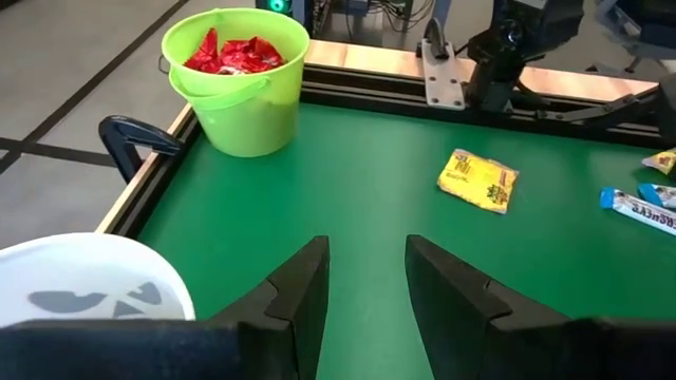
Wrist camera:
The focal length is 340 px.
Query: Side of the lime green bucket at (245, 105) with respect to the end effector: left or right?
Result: left
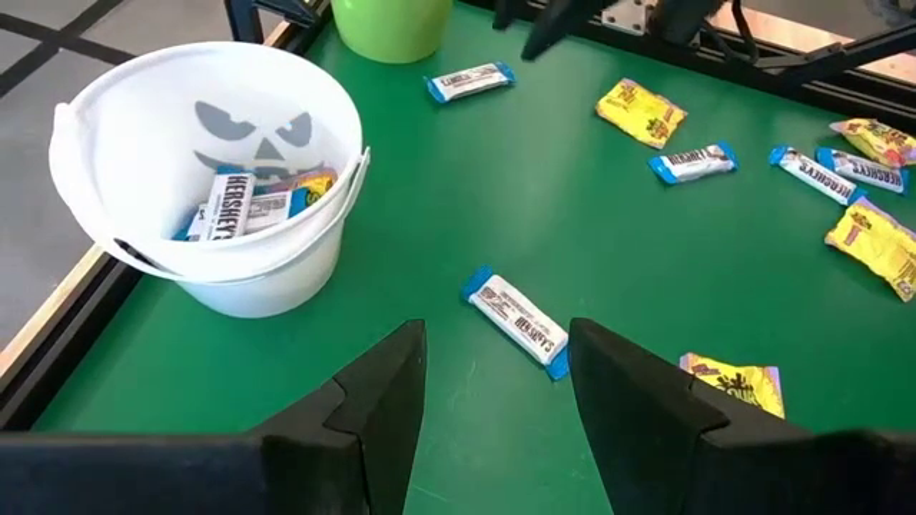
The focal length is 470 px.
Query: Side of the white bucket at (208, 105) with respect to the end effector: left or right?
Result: left
